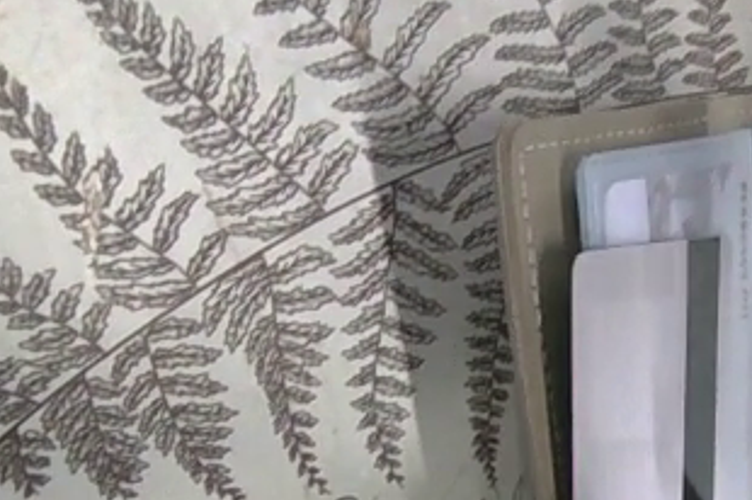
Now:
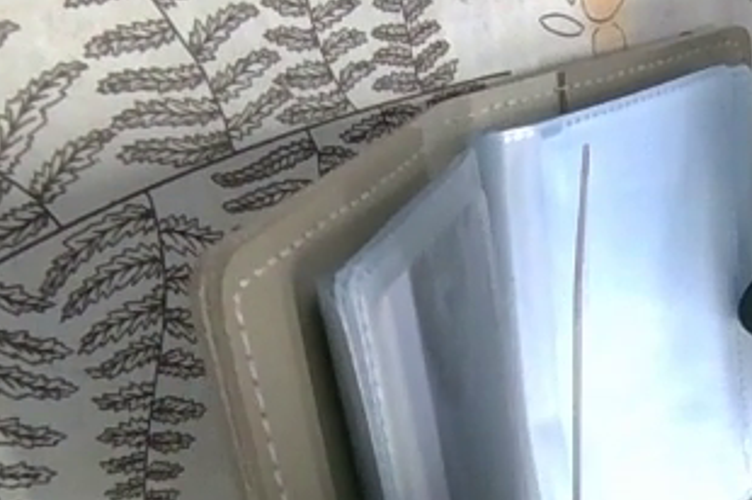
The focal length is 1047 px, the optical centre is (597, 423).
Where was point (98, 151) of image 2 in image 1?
[490, 101]
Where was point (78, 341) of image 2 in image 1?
[462, 239]
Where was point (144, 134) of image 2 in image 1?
[521, 93]
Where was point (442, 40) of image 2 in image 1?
[737, 50]
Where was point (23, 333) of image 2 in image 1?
[427, 226]
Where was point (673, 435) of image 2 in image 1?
out of view
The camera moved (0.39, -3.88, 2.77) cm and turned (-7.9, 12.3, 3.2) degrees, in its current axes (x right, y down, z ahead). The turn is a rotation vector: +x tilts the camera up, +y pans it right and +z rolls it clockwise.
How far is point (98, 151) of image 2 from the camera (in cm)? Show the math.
Same point in image 1: (490, 101)
Lens distortion: small
Without the rotation = (490, 101) rotated by (7.9, -12.3, -3.2) degrees = (216, -73)
Shift in y = -73 - 151 = -224 px
Pixels from centre = -73 - 423 = -496 px
Depth = (focal length * move down - pixels from centre * move ahead) / shift = (1047 * (-3.88) - (-496) * 2.77) / (-224) = (-4062.36 - (-1373.92)) / (-224) = -2688.44 / (-224) = 12.0 cm
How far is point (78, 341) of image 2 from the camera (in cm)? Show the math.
Same point in image 1: (462, 239)
Lens distortion: small
Without the rotation = (462, 239) rotated by (7.9, -12.3, -3.2) degrees = (198, 86)
Shift in y = 86 - 341 = -255 px
Pixels from centre = 86 - 423 = -337 px
Depth = (focal length * move down - pixels from centre * move ahead) / shift = (1047 * (-3.88) - (-337) * 2.77) / (-255) = (-4062.36 - (-933.49)) / (-255) = -3128.87 / (-255) = 12.3 cm
